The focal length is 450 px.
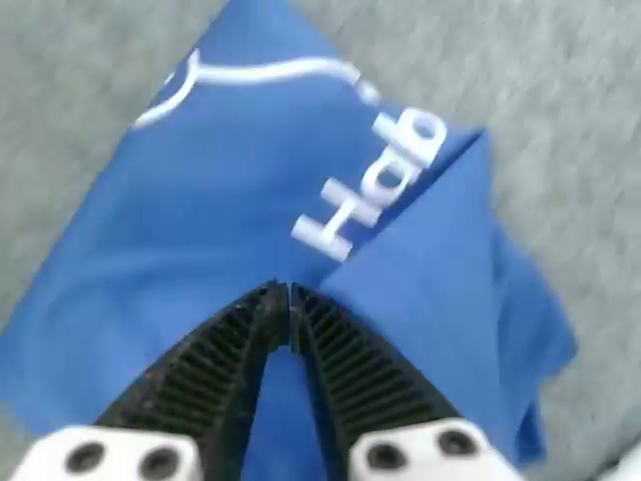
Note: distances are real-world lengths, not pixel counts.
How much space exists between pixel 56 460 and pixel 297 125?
0.11m

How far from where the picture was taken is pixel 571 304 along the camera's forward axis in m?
0.17

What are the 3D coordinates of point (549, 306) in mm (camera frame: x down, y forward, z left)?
(24, 156, -80)

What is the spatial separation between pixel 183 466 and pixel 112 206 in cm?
9.2

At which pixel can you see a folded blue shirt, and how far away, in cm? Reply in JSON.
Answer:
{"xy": [201, 230], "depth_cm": 14.4}

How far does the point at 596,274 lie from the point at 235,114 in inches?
5.38

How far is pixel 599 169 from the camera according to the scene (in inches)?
6.09

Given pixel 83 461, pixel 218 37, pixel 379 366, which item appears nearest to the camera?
pixel 83 461

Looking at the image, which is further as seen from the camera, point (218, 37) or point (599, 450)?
point (599, 450)

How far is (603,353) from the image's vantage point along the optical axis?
0.17 metres

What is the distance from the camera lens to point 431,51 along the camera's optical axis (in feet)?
0.47

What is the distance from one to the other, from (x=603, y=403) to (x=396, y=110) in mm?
138

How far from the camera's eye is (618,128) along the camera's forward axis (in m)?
0.15

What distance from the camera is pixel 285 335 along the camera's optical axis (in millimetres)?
132

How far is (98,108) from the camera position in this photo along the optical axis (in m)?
0.14

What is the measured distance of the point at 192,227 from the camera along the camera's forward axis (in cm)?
14.3

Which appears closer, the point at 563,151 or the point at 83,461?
the point at 83,461

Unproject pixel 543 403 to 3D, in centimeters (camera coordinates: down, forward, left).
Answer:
(6.4, 17.4, -8.7)
